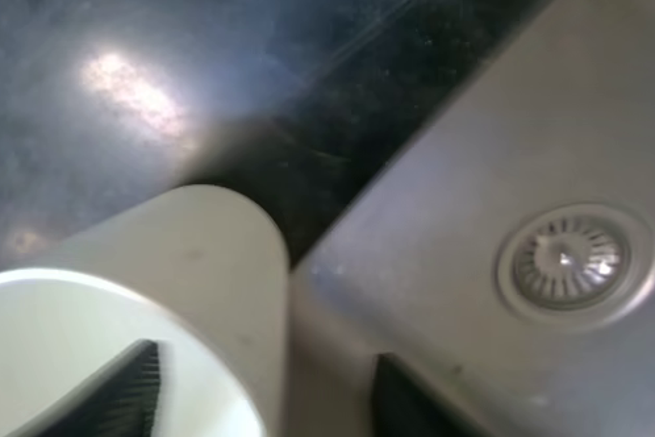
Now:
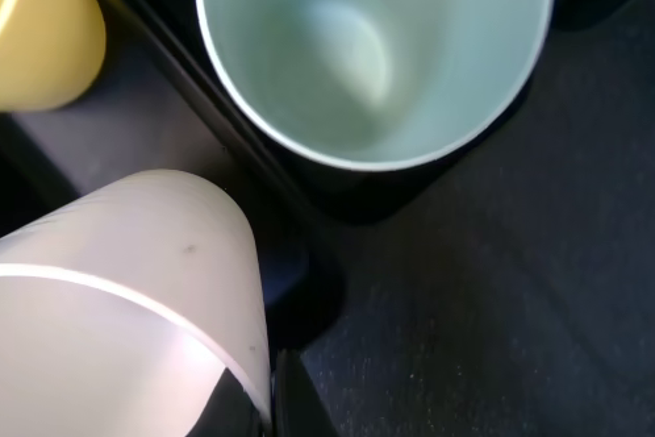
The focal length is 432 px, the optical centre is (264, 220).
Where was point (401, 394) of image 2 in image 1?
out of view
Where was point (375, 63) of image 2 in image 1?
out of view
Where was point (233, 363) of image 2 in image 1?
on the gripper
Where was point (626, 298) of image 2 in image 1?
out of view
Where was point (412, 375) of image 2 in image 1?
out of view
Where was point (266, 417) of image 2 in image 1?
on the gripper
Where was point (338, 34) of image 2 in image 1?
out of view
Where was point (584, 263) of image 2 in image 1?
out of view
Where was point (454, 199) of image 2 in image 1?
out of view
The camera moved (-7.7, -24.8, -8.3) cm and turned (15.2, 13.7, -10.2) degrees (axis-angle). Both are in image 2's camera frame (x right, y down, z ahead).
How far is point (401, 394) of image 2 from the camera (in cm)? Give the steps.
In image 1: out of view, so can't triangulate
Depth by eye ≈ 20.1 cm
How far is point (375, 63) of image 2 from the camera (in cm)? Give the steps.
In image 1: out of view, so can't triangulate
Depth by eye ≈ 16.6 cm
